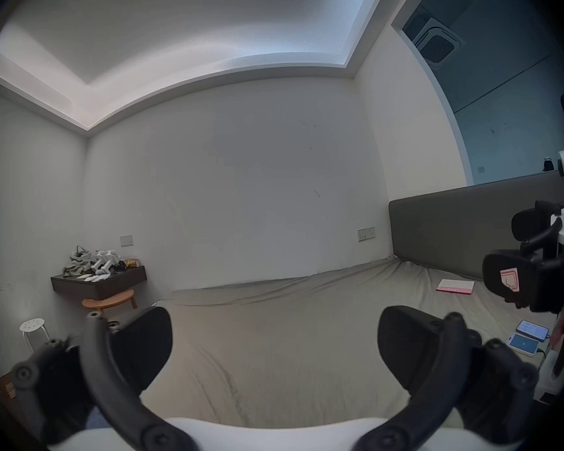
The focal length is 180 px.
Looking at this photo, what's the depth of point x=258, y=158 (feet)? Answer in JSON. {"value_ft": 4.7}
Work out how far point x=162, y=172 is from the camera's viewpoint. Report lengths in feet. Answer in JSON. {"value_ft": 4.5}
I'd like the distance from the camera to point x=404, y=231. Report lengths in feet. Answer in JSON. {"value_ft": 4.2}
What's the camera depth reading for point x=215, y=376 (feet)? Answer in JSON. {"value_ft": 1.5}
